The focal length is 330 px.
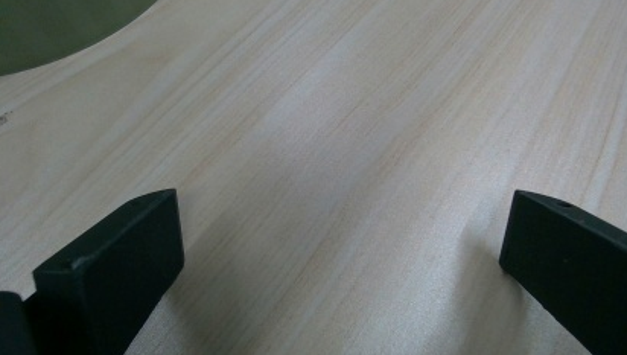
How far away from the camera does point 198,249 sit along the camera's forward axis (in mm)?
98

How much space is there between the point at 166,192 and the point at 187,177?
0.105 ft

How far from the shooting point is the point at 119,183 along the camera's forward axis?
0.108 metres

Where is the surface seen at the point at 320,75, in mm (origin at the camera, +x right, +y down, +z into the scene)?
(3, -40, 130)

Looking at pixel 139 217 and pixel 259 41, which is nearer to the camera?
pixel 139 217

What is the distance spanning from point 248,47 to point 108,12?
58 millimetres

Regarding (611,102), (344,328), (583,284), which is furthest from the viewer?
(611,102)

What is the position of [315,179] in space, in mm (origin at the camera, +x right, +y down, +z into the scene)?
(1, 1, 109)

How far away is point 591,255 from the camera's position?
63 mm

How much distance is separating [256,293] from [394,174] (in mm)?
57

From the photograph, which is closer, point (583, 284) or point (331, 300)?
point (583, 284)

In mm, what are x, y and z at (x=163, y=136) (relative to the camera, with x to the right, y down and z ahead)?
(-53, -15, 116)

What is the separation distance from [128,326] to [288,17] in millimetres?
131

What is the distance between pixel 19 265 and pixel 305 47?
122 millimetres

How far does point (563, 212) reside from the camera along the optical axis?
7.0 cm

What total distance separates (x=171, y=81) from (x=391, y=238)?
0.330 ft

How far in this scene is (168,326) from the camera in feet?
0.291

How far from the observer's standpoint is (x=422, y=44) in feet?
0.450

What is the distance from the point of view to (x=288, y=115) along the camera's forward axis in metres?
0.121

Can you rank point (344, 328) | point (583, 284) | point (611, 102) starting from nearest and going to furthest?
point (583, 284)
point (344, 328)
point (611, 102)

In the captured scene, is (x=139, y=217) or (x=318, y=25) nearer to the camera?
(x=139, y=217)

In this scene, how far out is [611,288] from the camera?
2.38 inches

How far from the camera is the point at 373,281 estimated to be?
0.095m
